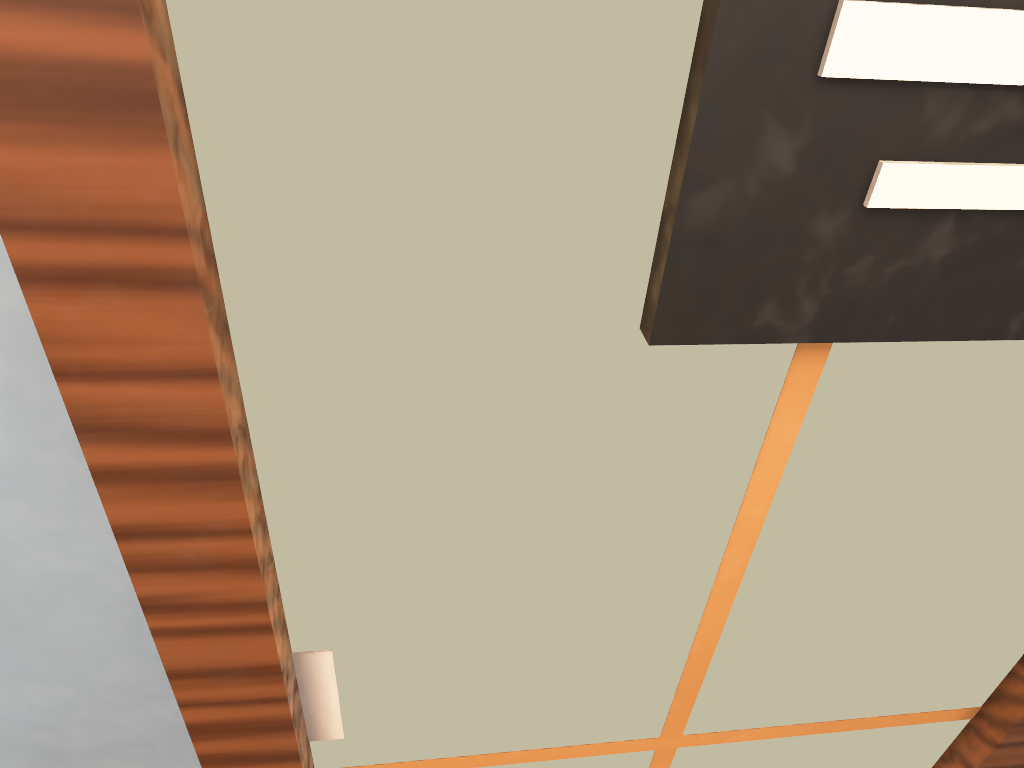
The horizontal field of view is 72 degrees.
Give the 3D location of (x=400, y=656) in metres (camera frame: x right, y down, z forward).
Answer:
(-0.118, 0.288, 0.748)

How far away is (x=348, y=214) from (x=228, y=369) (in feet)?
0.457

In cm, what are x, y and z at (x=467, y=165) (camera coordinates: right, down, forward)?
(-2.8, -14.0, 45.3)

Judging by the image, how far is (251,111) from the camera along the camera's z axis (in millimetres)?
418

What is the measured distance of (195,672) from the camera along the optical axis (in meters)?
0.648

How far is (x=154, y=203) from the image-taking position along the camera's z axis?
39.8 cm

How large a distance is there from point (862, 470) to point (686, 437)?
0.626 feet

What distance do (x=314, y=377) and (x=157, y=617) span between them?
0.261 metres

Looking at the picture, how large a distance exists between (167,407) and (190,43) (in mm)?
228

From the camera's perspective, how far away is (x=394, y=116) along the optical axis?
430 mm

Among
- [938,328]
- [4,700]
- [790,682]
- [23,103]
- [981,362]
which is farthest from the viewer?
[4,700]

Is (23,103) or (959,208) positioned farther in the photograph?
(959,208)

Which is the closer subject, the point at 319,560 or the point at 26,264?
the point at 26,264

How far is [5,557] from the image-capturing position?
84.3cm

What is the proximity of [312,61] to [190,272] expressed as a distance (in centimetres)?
14.3

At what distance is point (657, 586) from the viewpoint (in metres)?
0.734

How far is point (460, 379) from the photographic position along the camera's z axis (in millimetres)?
550

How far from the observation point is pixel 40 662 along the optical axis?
96.1cm

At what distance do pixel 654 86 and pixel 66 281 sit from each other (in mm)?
373

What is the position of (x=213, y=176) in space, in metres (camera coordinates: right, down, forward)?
(-0.184, -0.128, 0.437)

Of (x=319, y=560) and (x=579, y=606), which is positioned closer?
(x=319, y=560)

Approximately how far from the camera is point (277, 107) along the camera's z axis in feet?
1.375

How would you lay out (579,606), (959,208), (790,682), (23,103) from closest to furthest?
(23,103) < (959,208) < (579,606) < (790,682)
